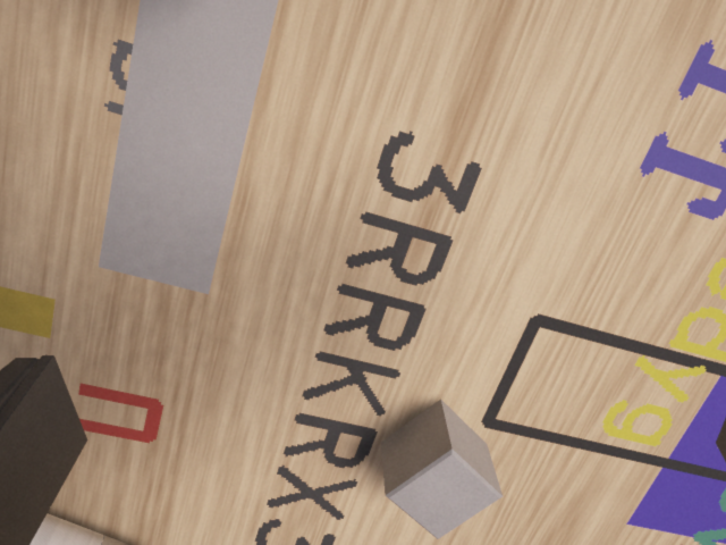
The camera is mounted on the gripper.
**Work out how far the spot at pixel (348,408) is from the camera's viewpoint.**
169 mm.

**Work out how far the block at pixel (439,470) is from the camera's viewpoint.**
151 mm.

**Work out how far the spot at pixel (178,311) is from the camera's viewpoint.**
155 mm.

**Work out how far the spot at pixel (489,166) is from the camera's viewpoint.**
141 mm.

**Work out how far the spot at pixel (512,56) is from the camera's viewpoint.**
131 mm.

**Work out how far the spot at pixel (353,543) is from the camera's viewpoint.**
191 mm.

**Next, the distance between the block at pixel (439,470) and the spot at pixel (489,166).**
74 mm.

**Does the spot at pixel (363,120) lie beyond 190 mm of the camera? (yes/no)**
No.

